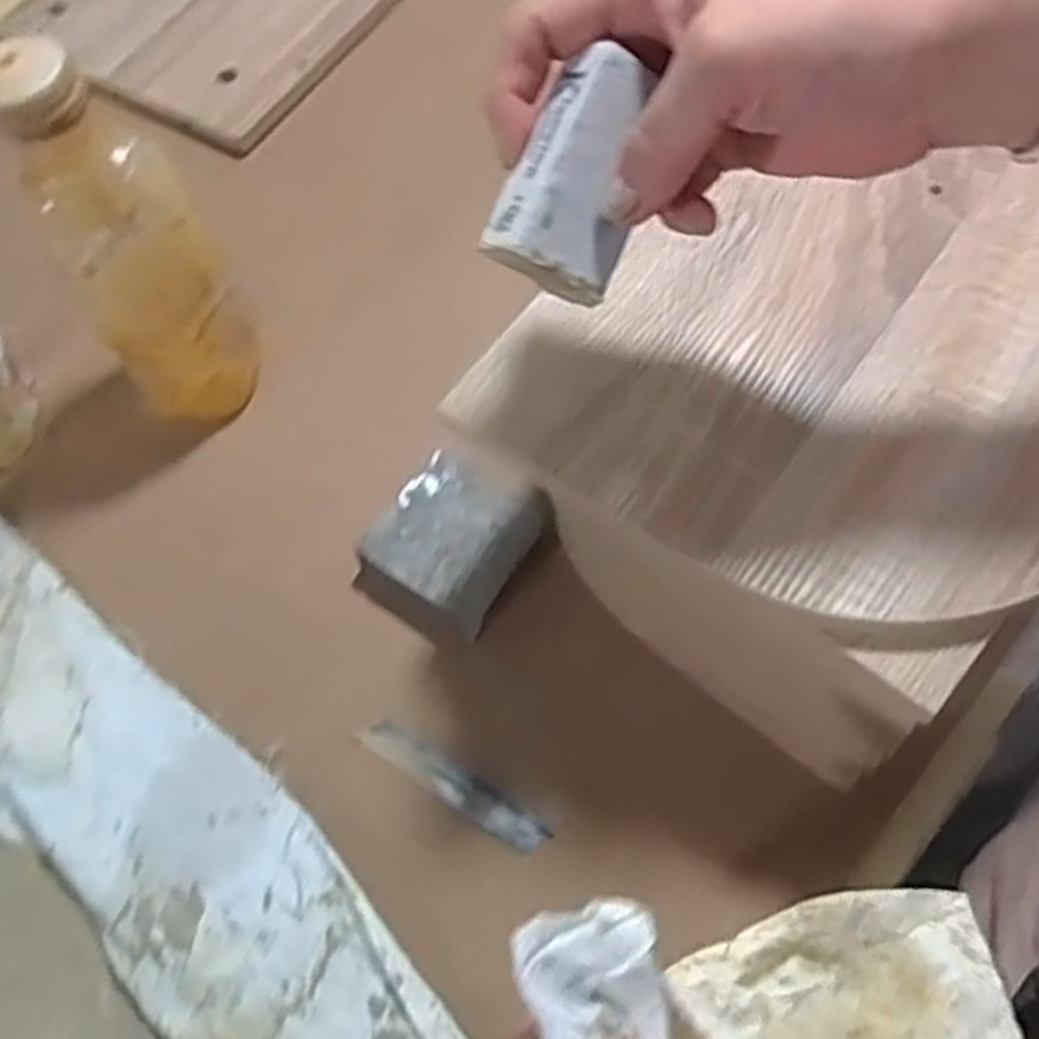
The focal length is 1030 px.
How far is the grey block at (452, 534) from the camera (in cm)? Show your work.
Edges: (495, 476), (402, 619)
Real size parallel to the image plane ≈ 8.4 cm
Size in the image = √((495 - 402)² + (619 - 476)²) = 171 px
Distance from the camera = focal length × real size / size in the image = 1030 × 8.4 / 171 = 50.6 cm
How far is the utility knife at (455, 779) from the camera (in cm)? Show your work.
Edges: (371, 726), (539, 845)
Real size parallel to the image plane ≈ 9.3 cm
Size in the image = √((539 - 371)² + (845 - 726)²) = 206 px
Distance from the camera = focal length × real size / size in the image = 1030 × 9.3 / 206 = 46.5 cm
